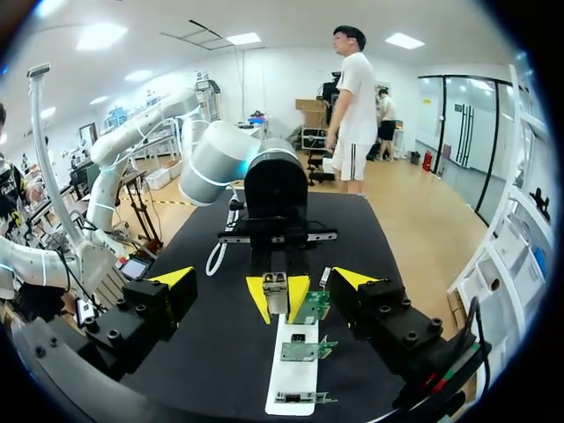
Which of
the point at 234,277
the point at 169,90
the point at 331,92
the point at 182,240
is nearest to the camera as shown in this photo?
the point at 234,277

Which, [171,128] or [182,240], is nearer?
[182,240]

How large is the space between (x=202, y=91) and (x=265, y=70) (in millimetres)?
1388

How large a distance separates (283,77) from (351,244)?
3.85m

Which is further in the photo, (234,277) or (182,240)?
(182,240)

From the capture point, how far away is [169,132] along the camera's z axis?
12.943ft

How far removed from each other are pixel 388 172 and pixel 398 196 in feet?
2.94

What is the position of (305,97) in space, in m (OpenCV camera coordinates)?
(0.737, -2.242, 3.356)

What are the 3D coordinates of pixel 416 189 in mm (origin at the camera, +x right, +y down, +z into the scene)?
(2263, -235, 2212)

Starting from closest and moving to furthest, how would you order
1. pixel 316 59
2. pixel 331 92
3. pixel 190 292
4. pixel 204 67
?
pixel 190 292 < pixel 331 92 < pixel 316 59 < pixel 204 67

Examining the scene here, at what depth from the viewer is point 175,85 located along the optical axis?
345.2 cm

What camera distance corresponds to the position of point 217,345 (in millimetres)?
271

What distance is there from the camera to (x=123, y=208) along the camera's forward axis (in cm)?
222.4

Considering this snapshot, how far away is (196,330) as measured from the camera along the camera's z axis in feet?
0.97

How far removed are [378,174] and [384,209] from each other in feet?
3.73

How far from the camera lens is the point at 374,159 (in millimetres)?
3301

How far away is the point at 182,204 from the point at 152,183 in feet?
3.19

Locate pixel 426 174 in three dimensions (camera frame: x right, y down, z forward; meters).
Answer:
(3.162, -0.629, 2.739)

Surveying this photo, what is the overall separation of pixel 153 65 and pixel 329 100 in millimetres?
4280

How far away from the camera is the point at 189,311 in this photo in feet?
1.10

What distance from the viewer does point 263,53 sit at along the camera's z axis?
292.8cm

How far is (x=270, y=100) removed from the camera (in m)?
3.48

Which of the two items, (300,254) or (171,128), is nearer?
(300,254)
